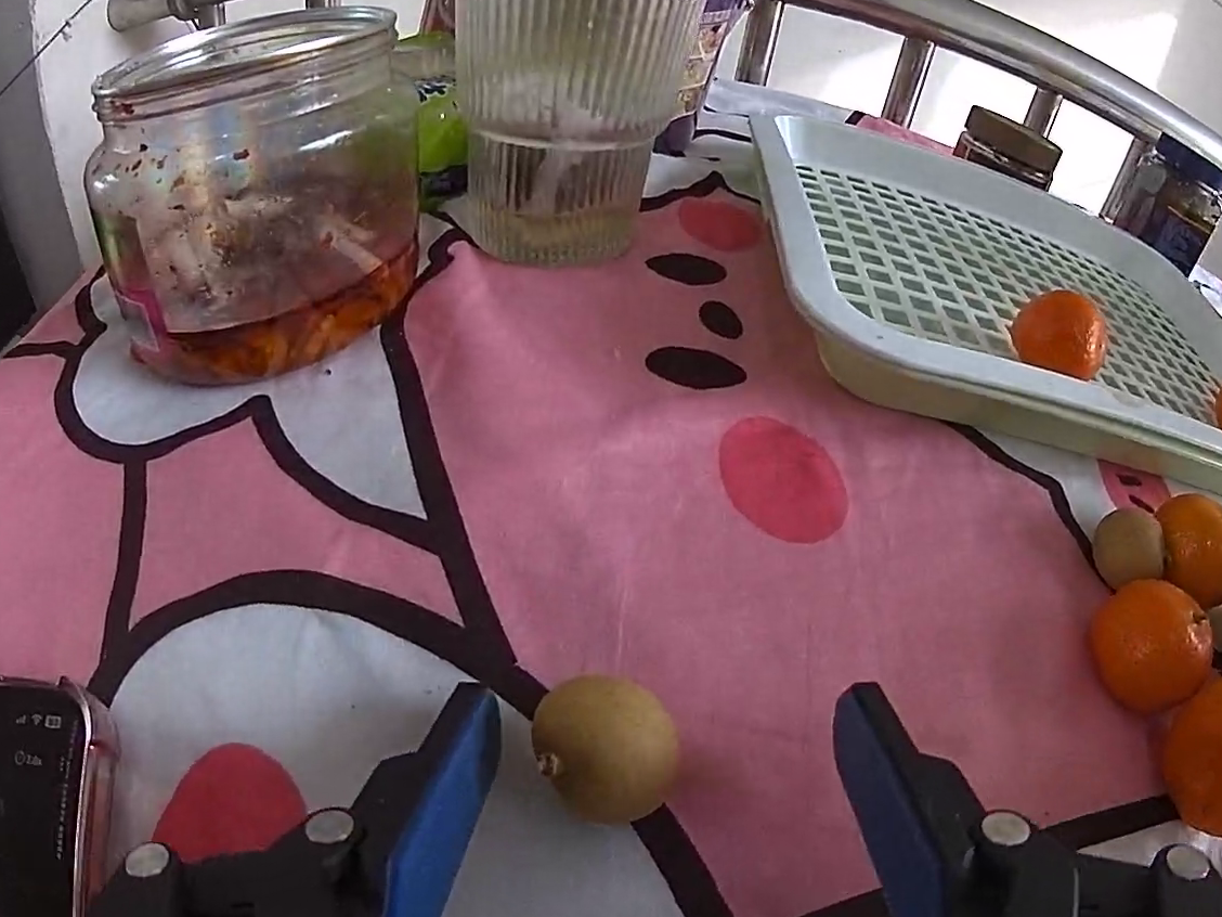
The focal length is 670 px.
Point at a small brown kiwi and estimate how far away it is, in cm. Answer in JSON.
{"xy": [606, 741], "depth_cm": 10.4}
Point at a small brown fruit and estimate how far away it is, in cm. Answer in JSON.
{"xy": [1129, 536], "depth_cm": 16.6}
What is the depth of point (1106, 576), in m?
0.172
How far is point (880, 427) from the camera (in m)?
0.201
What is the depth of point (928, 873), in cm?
7.0
